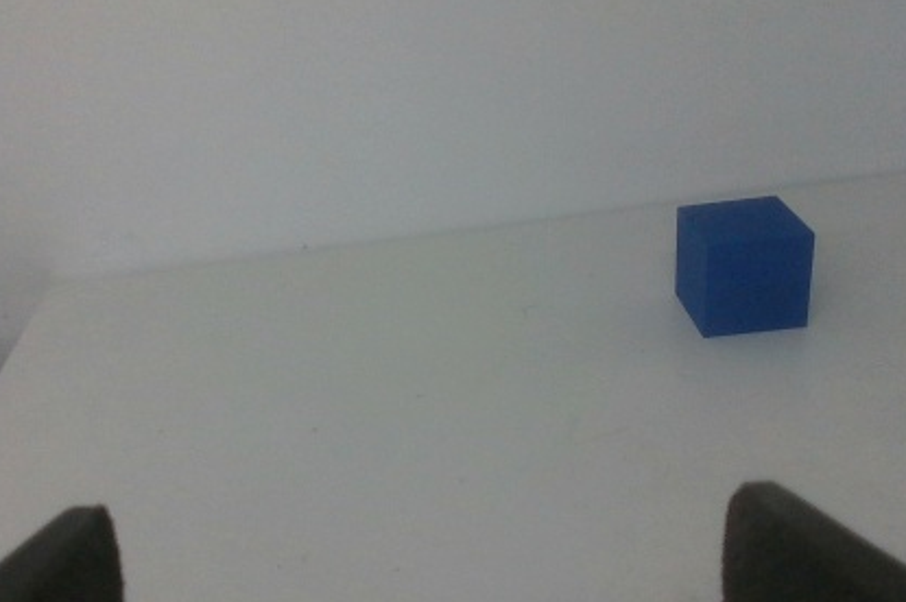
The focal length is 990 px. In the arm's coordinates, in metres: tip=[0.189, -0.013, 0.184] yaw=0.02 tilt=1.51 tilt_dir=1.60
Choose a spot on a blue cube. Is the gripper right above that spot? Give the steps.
Blue cube: at (745, 241)
Going straight down, the gripper lands: below the picture
Offset right in the picture: about 0.149 m
Offset up in the picture: about 0.343 m
Picture right, in the arm's axes = (cos(yaw), sin(yaw)) = (cos(0.02), sin(0.02)) = (1.000, 0.020)
Picture up, in the arm's axes = (-sin(yaw), cos(yaw)) = (-0.020, 1.000)
Move = offset right * picture right + offset up * picture up = 0.149 * (1.000, 0.020) + 0.343 * (-0.020, 1.000) = (0.142, 0.346) m
Target = tip + move = (0.189, -0.013) + (0.142, 0.346) = (0.331, 0.333) m
Distance to move = sqrt(0.142^2 + 0.346^2) = 0.374 m
Lined up (within 0.02 m)? 0.374 >= 0.02, so no
